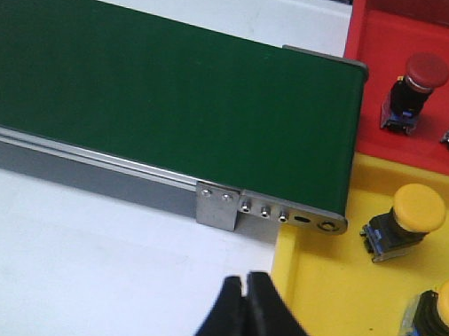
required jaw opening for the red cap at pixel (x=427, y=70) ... 37 mm
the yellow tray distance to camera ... 351 mm
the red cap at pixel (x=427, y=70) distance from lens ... 376 mm
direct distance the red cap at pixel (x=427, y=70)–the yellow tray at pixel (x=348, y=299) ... 205 mm
